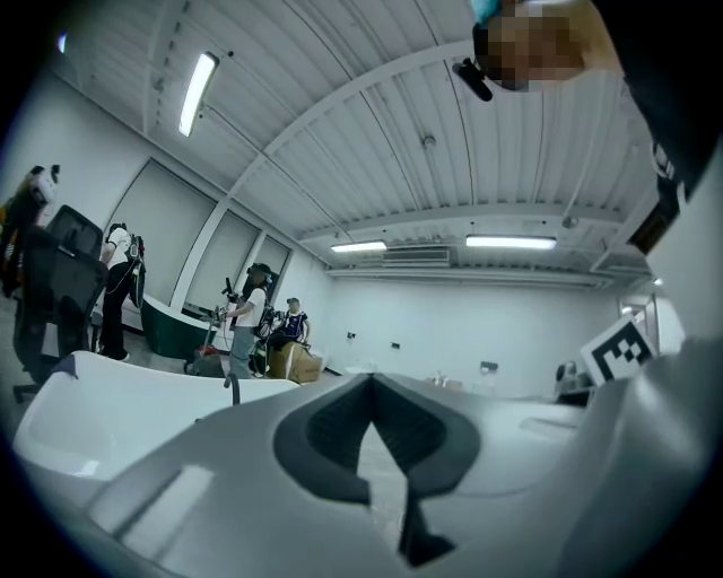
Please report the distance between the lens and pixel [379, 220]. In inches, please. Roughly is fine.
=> 92 in.
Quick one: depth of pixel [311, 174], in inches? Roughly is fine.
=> Its depth is about 73 in.
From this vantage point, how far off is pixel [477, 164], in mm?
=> It's 1240 mm away.
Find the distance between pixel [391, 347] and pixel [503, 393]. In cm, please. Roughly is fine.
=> Looks like 208 cm.
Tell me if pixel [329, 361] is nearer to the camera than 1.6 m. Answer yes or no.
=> No.
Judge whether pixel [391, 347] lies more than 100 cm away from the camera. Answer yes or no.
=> Yes.
